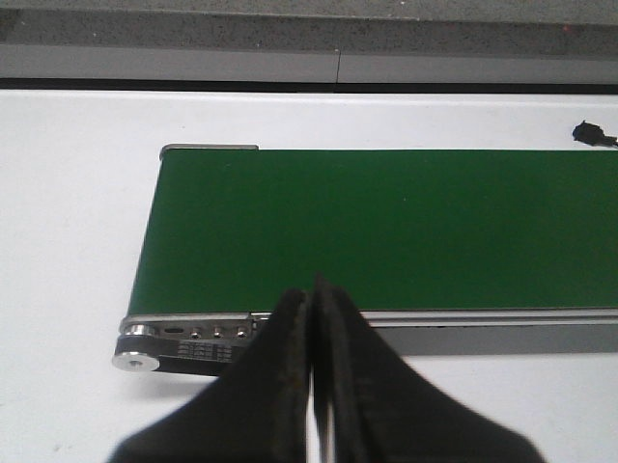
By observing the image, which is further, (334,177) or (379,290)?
(334,177)

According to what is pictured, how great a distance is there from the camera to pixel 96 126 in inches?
19.88

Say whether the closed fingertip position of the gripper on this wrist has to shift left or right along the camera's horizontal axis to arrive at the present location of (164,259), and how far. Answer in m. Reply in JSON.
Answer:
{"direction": "left", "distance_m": 0.098}

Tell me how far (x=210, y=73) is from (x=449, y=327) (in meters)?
0.38

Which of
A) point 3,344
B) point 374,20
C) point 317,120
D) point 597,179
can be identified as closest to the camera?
point 3,344

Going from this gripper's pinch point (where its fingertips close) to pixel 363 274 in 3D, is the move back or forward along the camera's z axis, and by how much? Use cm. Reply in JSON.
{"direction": "forward", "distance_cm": 20.8}

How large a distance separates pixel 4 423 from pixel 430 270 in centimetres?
30.3

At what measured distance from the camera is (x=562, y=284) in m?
0.33

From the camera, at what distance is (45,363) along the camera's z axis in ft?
1.13

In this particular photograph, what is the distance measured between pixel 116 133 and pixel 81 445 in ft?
1.00

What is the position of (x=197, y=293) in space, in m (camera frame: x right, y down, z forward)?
(-0.073, 0.053, 0.308)

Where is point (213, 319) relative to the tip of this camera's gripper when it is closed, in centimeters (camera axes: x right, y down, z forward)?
(-5.9, 3.4, 18.0)

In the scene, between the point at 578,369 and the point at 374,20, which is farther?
the point at 374,20

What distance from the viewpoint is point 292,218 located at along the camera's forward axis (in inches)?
13.89

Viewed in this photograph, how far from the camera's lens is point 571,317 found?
0.32 meters

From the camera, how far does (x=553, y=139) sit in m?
0.53

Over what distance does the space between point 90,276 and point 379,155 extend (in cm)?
25.7

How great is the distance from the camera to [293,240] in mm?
339

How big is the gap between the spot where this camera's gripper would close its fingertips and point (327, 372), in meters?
0.03

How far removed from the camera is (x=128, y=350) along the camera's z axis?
0.28m

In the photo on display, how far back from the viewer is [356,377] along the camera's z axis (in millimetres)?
72

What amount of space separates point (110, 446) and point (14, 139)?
1.084 ft

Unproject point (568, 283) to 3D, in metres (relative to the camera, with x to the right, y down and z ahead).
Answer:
(0.177, 0.049, 0.329)

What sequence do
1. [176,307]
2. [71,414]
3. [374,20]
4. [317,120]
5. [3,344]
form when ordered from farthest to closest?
[317,120] > [374,20] > [3,344] > [71,414] > [176,307]

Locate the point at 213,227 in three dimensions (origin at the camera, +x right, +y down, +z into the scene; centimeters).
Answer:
(-6.9, 1.1, 34.4)

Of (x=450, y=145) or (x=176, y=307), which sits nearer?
(x=176, y=307)

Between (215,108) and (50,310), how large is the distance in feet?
0.89
